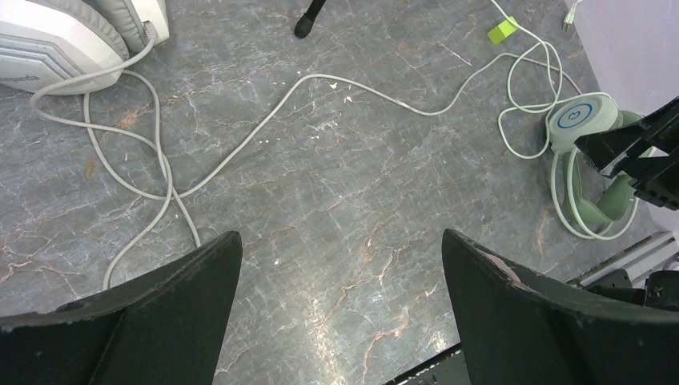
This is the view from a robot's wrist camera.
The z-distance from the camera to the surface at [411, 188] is 450 mm.
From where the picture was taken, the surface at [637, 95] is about 675 mm away.
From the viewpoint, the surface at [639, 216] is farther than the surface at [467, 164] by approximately 158 mm.
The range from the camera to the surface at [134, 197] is 319 mm.
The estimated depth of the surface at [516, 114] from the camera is 571 mm.
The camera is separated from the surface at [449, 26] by 551 mm.
